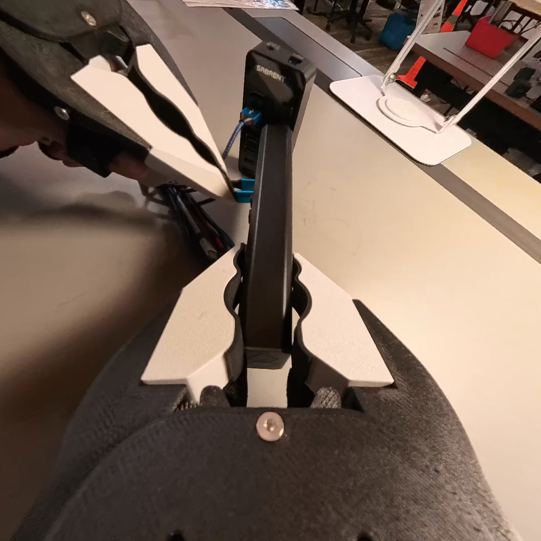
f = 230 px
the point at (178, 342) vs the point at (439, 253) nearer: point at (178, 342)
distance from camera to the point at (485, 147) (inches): 16
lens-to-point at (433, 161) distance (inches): 13
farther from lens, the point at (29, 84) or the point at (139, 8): point at (139, 8)
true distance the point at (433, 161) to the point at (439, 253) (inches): 7
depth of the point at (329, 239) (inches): 9
